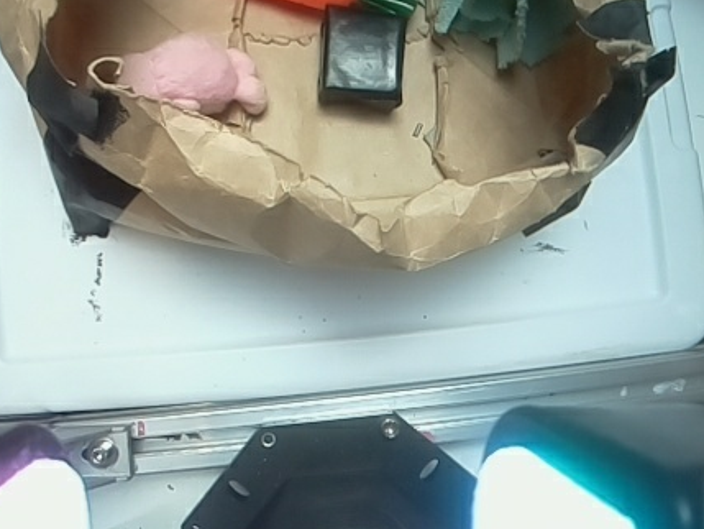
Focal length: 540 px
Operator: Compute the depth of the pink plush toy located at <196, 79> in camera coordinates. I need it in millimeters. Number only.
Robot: 238
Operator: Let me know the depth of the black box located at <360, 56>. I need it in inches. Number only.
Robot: 10.6
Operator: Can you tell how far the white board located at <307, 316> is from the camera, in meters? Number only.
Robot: 0.281
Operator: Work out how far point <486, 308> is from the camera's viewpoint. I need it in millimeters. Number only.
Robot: 294
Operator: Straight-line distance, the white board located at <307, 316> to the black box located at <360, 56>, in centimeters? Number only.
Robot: 13.3
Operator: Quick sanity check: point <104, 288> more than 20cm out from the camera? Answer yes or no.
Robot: Yes.
